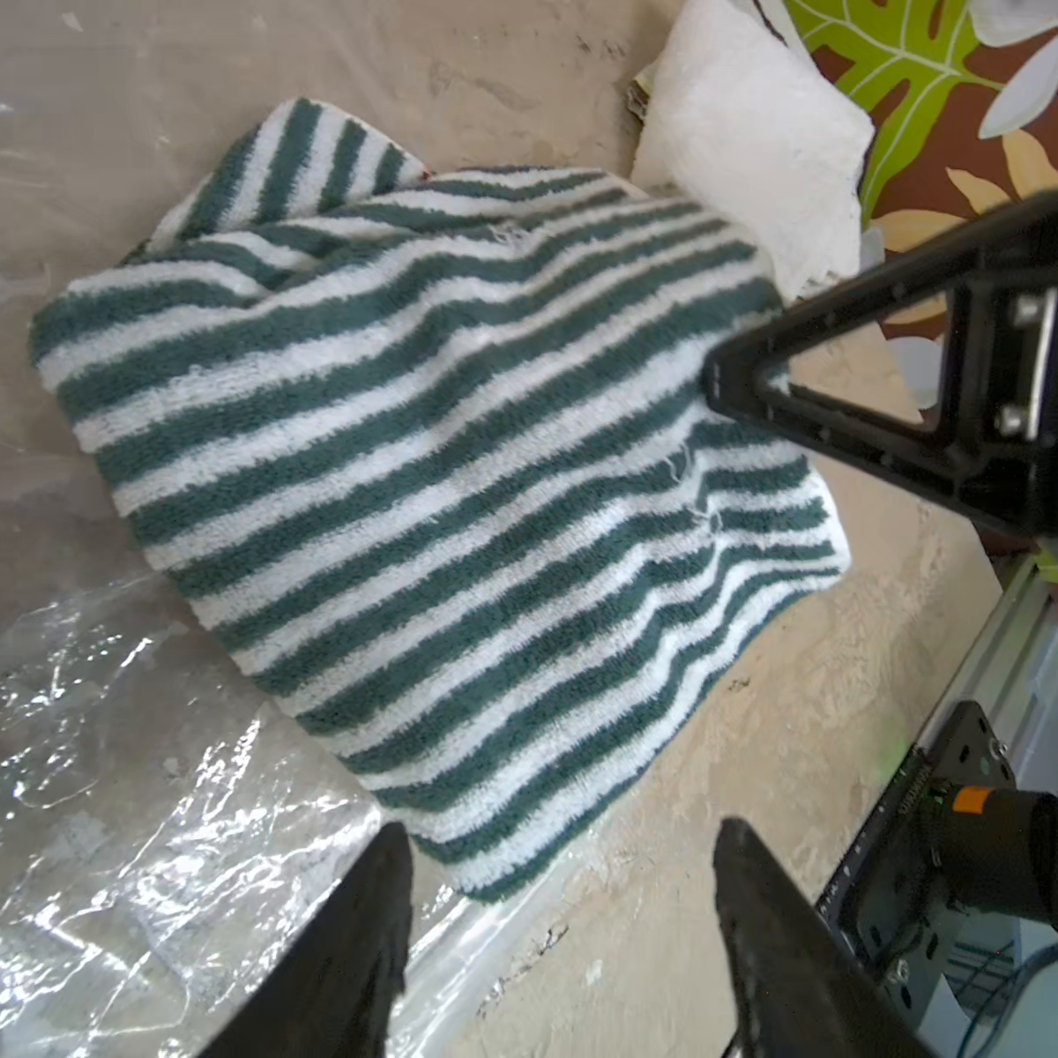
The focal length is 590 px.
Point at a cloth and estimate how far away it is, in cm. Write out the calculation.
Pixel: (757, 137)
Opposite edges: (656, 65), (860, 224)
Apparent size = √((860 - 656)² + (224 - 65)²) = 259 px
True size ≈ 17.0 cm
Distance from the camera = focal length · true size / apparent size = 590 · 17.0 / 259 = 38.7 cm
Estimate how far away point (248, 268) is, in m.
0.163
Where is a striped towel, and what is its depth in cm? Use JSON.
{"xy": [440, 494], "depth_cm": 16.4}
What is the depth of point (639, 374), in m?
0.163
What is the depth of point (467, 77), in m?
0.322
